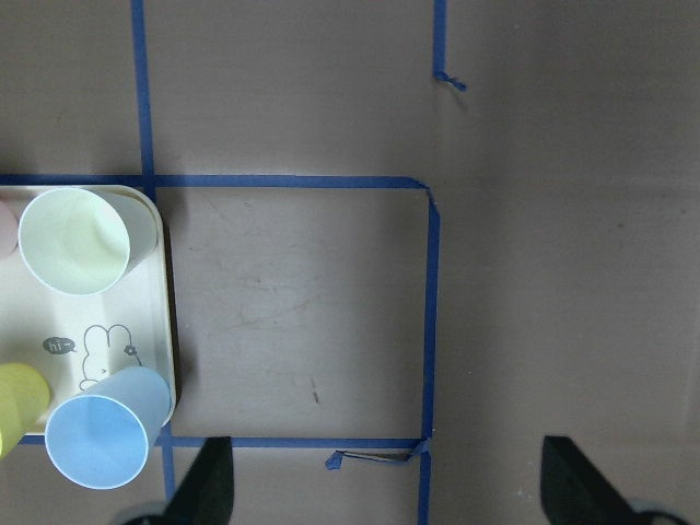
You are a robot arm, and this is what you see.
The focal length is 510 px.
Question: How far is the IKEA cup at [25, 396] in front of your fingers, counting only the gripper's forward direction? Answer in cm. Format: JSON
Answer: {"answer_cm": 25.0}

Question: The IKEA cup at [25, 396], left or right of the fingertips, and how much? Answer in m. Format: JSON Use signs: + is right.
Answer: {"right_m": -0.286}

